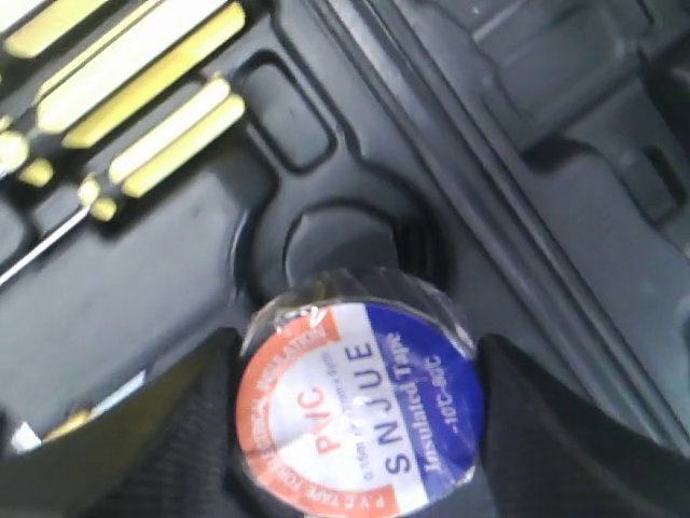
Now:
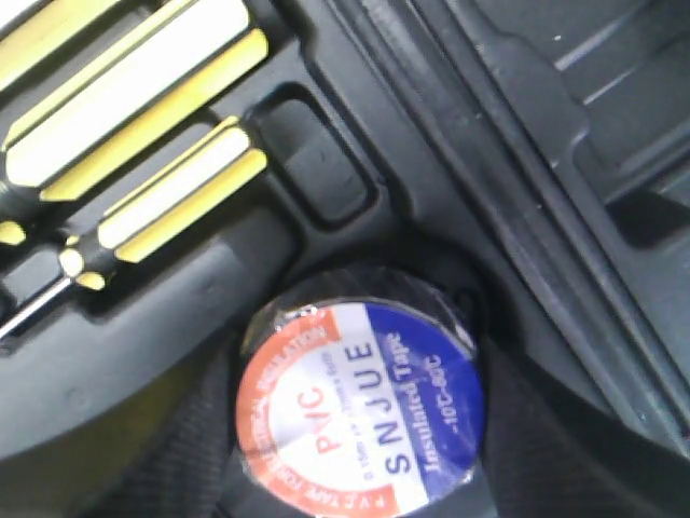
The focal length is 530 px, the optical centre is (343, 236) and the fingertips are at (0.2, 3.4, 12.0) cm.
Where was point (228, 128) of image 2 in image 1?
[213, 81]
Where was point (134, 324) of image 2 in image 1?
[138, 244]
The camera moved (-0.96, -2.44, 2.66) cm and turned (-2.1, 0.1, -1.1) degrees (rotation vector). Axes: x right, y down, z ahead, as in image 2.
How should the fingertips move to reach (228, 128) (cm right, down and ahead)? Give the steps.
Same point in image 1: (213, 81)
Lens distortion: small
Without the rotation = (213, 81) rotated by (2.1, -0.1, 1.1) degrees = (214, 57)
Disparity in y = 57 - 128 = -71 px
Pixels from centre = 57 - 236 = -179 px
Depth = (focal length * move down - pixels from centre * move ahead) / disparity = (530 * (-2.44) - (-179) * 2.66) / (-71) = (-1293.2 - (-476.14)) / (-71) = -817.06 / (-71) = 11.5 cm
Right of the camera = (x - centre x) * depth / focal length = (228 - 343) * 11.5 / 530 = -2.5 cm
Down from the camera = (y - centre y) * depth / focal length = (128 - 236) * 11.5 / 530 = -2.3 cm
Offset = (right, down, depth) - fingertips = (-2.5, -2.3, 11.5) - (0.2, 3.4, 12.0) = (-2.7, -5.7, -0.5) cm
If I closed now, would that point be between the fingertips? no
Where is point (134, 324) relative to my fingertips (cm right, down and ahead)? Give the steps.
Same point in image 1: (138, 244)
Lens distortion: small
Without the rotation = (138, 244) rotated by (2.1, -0.1, 1.1) degrees = (137, 221)
Disparity in y = 221 - 324 = -103 px
Pixels from centre = 221 - 236 = -15 px
Depth = (focal length * move down - pixels from centre * move ahead) / disparity = (530 * (-2.44) - (-15) * 2.66) / (-103) = (-1293.2 - (-39.9)) / (-103) = -1253.3 / (-103) = 12.2 cm
Right of the camera = (x - centre x) * depth / focal length = (134 - 343) * 12.2 / 530 = -4.8 cm
Down from the camera = (y - centre y) * depth / focal length = (324 - 236) * 12.2 / 530 = 2.0 cm
Offset = (right, down, depth) - fingertips = (-4.8, 2.0, 12.2) - (0.2, 3.4, 12.0) = (-5.0, -1.4, 0.2) cm
If I closed now, would that point be between the fingertips? maybe
